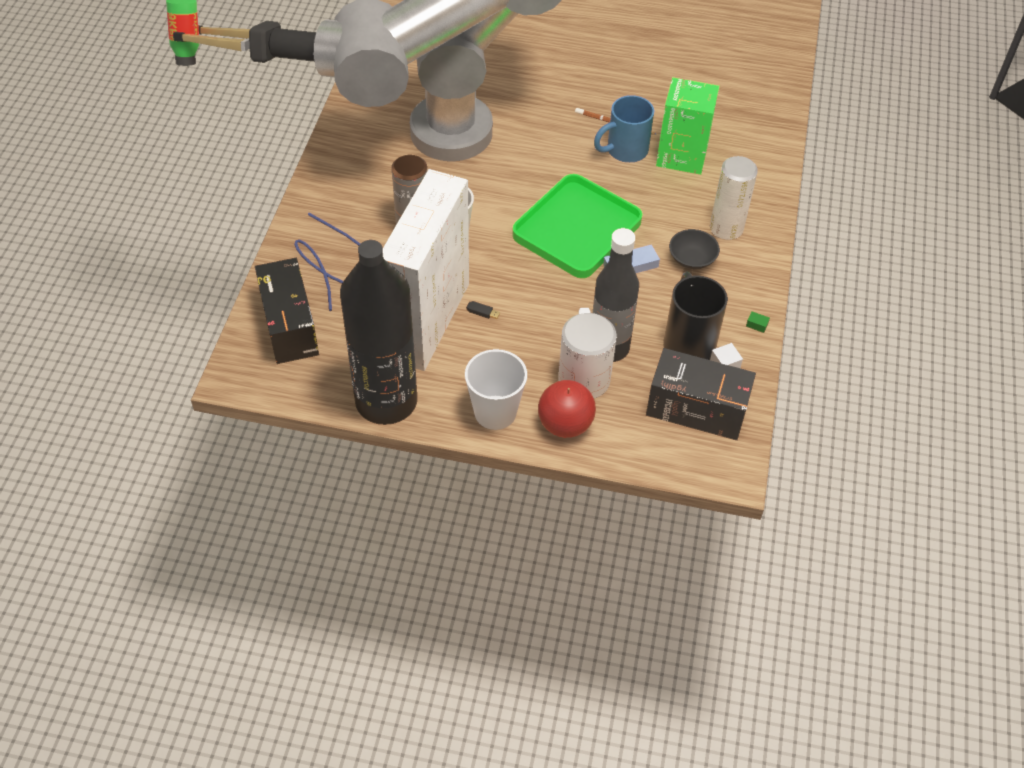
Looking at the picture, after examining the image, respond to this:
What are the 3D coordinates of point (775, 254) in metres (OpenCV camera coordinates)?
(0.407, -0.200, 1.952)

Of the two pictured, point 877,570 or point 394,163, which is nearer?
point 394,163

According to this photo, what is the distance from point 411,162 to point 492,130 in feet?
0.86

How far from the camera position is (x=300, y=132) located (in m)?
3.13

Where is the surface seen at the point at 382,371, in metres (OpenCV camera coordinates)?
(-0.169, -0.016, 1.652)

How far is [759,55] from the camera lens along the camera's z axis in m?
2.23

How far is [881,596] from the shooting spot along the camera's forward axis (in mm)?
2399

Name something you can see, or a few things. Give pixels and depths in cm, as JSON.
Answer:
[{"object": "mug", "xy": [694, 328], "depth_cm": 175.1}, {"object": "box", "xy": [700, 394], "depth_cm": 169.9}]

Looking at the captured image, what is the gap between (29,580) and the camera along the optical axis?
2387mm

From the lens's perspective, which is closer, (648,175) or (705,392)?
(705,392)

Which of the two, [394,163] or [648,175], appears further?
[648,175]

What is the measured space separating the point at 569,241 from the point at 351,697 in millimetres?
919

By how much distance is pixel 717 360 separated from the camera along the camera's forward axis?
1.79 metres

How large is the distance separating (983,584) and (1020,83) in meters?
1.50

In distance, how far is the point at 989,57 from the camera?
3343mm

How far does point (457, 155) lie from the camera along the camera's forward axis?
6.714ft

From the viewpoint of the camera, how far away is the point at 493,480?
253.7 centimetres

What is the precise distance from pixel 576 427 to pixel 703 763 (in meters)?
0.82
